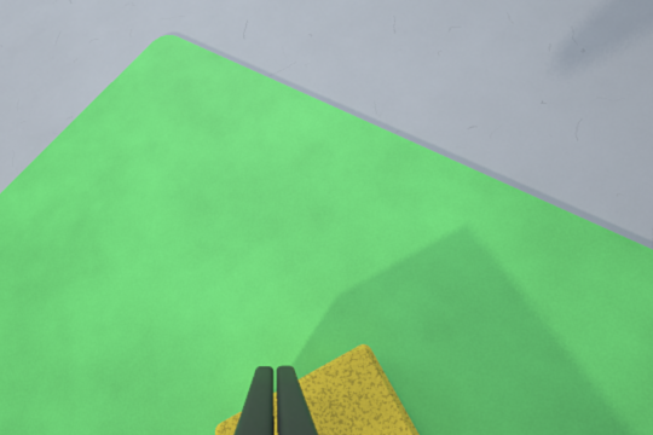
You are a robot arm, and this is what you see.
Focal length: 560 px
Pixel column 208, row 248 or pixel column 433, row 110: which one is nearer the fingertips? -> pixel column 208, row 248
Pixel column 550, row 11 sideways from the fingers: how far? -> right by 157 mm
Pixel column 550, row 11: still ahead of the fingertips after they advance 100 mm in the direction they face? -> yes
